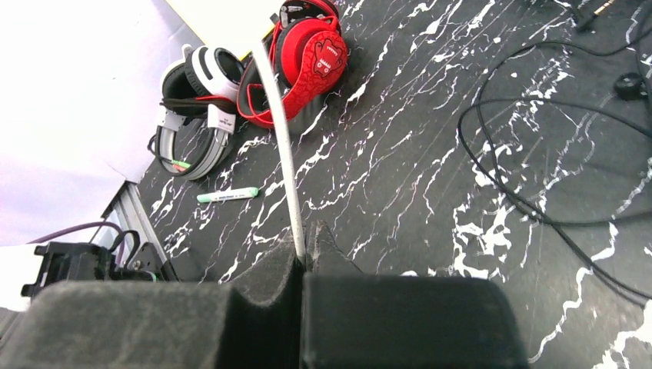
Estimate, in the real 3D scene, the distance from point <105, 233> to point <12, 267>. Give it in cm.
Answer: 32.3 cm
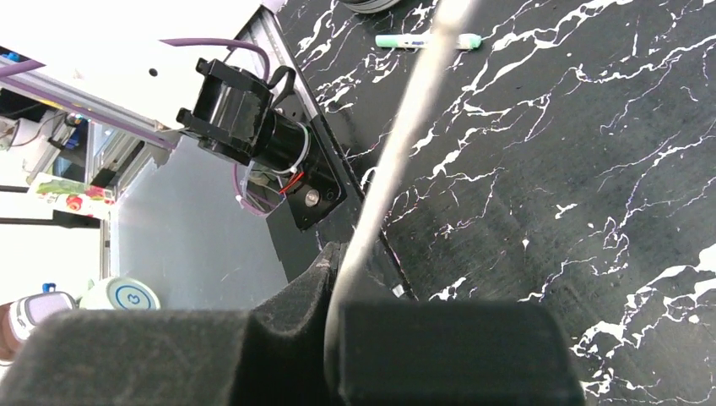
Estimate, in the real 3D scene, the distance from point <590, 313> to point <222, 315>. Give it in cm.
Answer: 26.2 cm
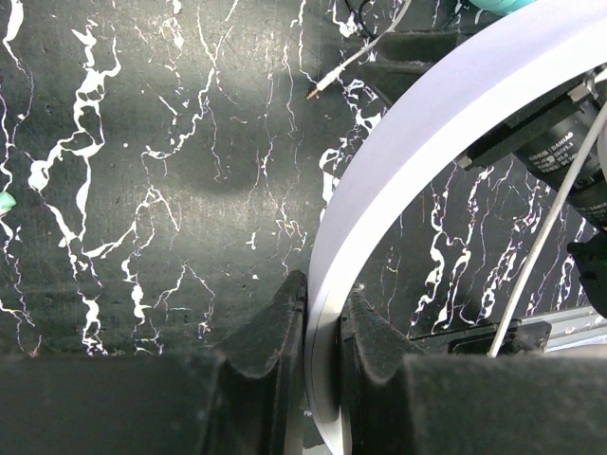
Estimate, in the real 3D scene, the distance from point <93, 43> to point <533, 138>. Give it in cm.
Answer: 28.0 cm
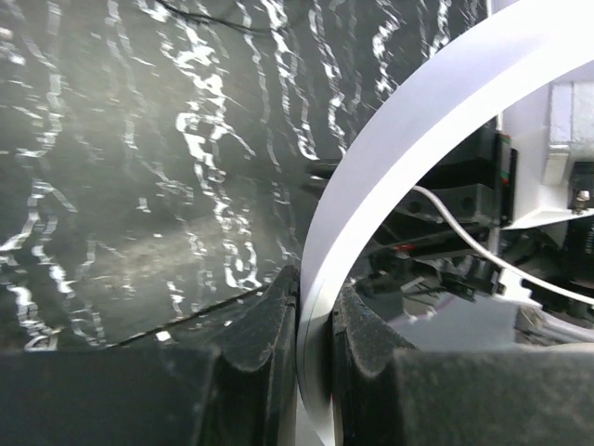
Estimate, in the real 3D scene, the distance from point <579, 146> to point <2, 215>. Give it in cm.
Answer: 44.1 cm
